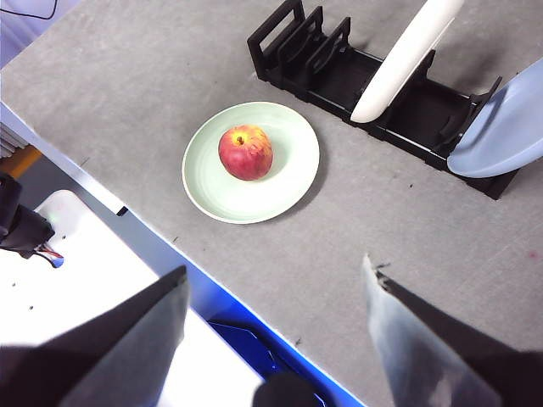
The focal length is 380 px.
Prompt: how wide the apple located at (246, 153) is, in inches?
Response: 2.7 inches.

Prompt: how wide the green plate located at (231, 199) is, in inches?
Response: 7.7 inches.

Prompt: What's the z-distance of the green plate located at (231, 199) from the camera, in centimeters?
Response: 53.9 centimeters.

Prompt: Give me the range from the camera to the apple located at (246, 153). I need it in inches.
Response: 19.4 inches.

